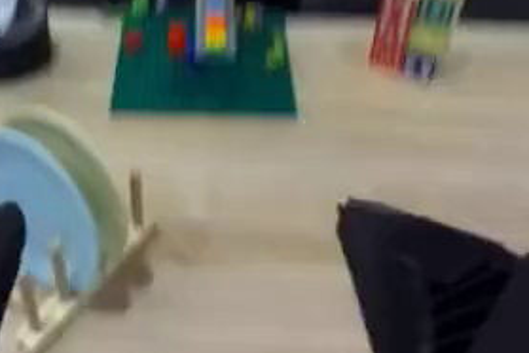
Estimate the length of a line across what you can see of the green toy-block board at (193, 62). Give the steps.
Actual size ≈ 15.7 cm
Edges: (118, 62), (289, 62)
Size in pixels = 289 - 118 = 171 px
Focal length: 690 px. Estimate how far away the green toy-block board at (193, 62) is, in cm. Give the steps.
Distance from the camera = focal length · actual size / size in pixels = 690 · 15.7 / 171 = 63.4 cm
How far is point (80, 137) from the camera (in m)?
0.399
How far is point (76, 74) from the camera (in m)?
0.632
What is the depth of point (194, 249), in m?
0.491
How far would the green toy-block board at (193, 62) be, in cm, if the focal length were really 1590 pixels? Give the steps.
Distance from the camera = focal length · actual size / size in pixels = 1590 · 15.7 / 171 = 146.0 cm
